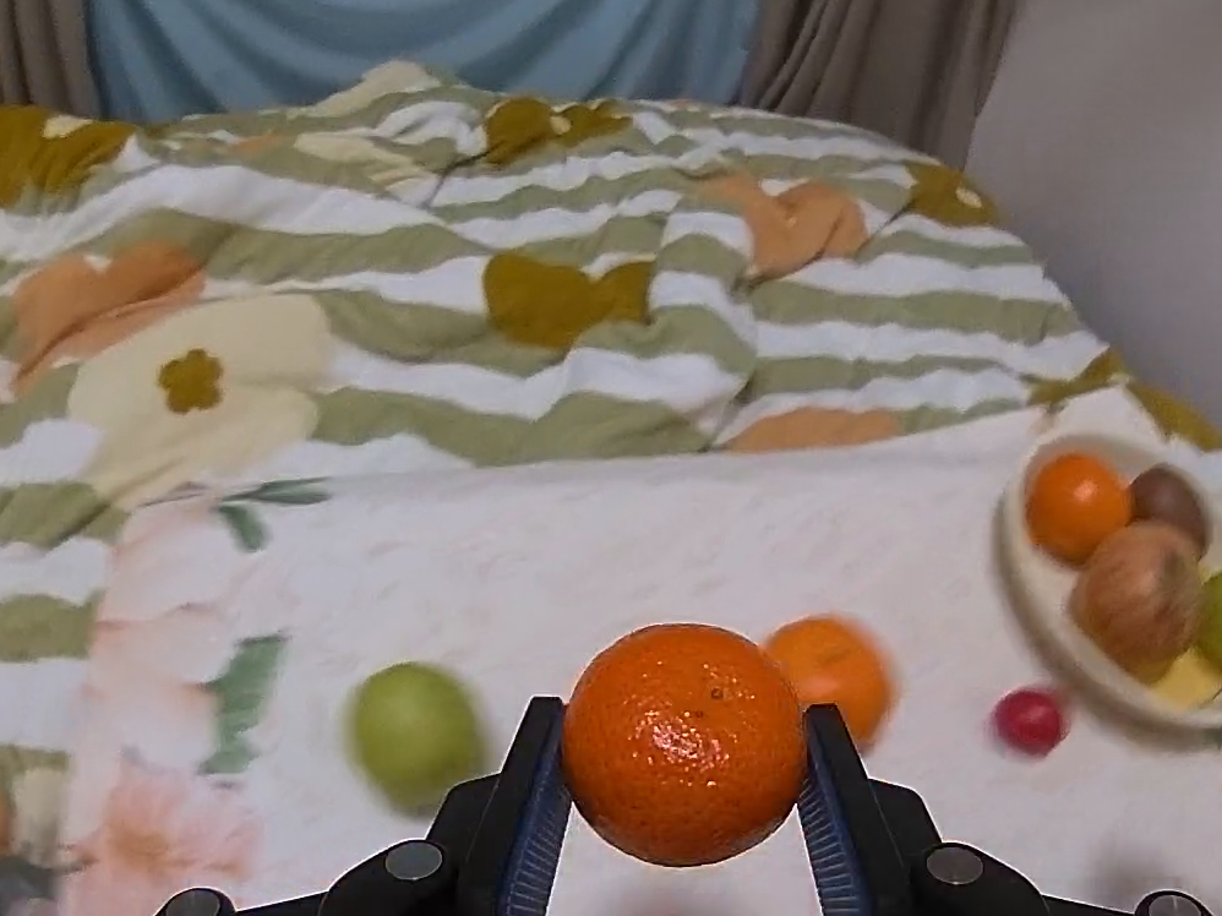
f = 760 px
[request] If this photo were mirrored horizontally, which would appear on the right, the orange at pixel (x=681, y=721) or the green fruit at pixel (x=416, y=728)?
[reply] the green fruit
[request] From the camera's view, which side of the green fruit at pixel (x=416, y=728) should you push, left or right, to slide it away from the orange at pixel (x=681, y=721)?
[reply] right
